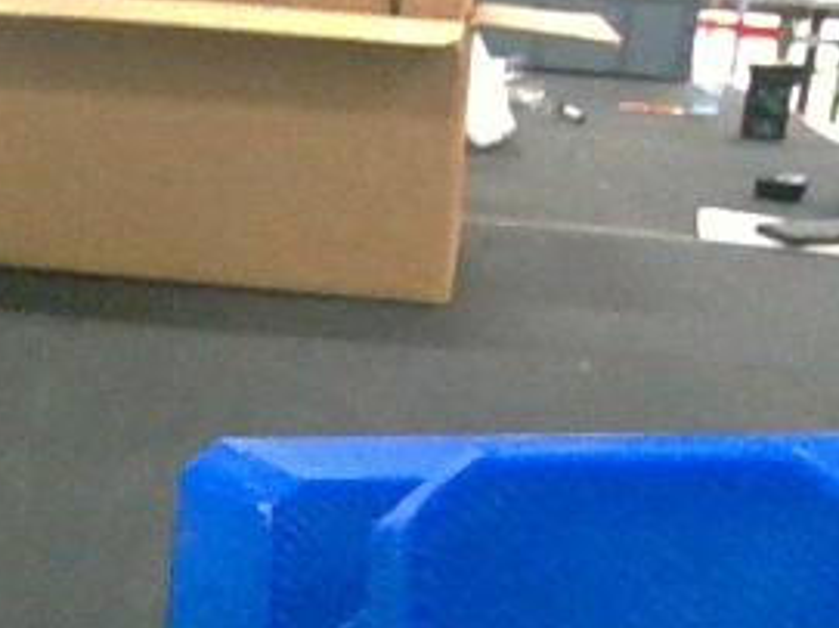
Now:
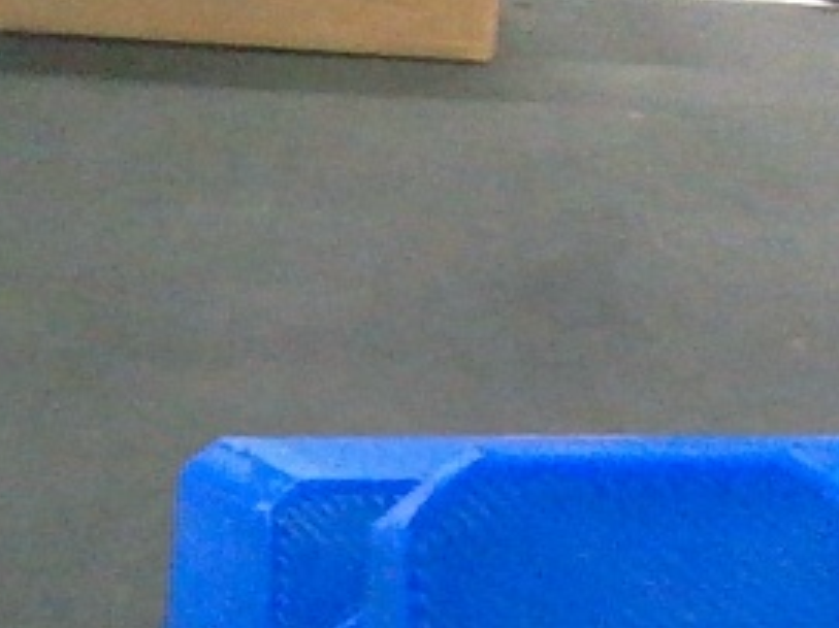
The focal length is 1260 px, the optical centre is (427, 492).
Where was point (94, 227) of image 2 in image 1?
[38, 480]
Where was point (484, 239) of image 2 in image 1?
hidden
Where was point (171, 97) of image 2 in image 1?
[133, 337]
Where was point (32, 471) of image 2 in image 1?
out of view
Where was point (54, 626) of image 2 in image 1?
out of view
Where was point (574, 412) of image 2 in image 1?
out of view
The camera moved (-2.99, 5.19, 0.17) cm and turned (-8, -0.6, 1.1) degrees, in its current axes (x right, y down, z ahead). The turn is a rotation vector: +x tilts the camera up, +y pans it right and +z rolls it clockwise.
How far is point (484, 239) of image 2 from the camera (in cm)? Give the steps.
Same point in image 1: hidden, so can't triangulate
Depth ≈ 78.1 cm
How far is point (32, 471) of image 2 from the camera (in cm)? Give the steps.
Same point in image 1: out of view, so can't triangulate
Depth ≈ 53.5 cm
